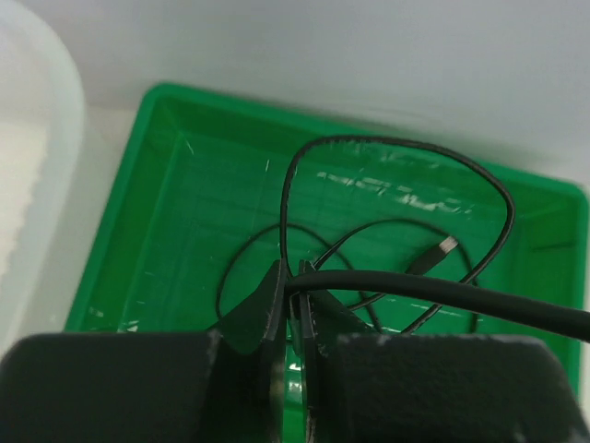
1. between pixel 92,139 and pixel 46,305 which is further from camera
pixel 92,139
2. between pixel 100,58 and pixel 322,290 which is further from camera
pixel 100,58
3. between pixel 153,205 and pixel 156,32 which is further from camera
pixel 153,205
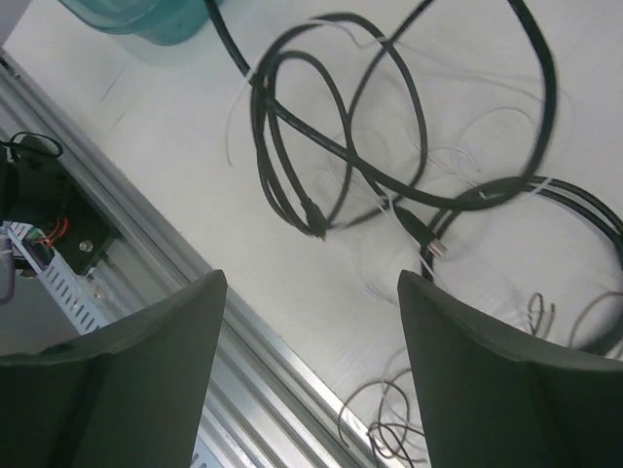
4. between pixel 598,40 and pixel 37,144 which is further from camera
pixel 37,144
5. between pixel 463,213 and pixel 163,326 which is further from camera
pixel 463,213
6. between pixel 372,75 and pixel 483,412 which is further from camera
pixel 372,75
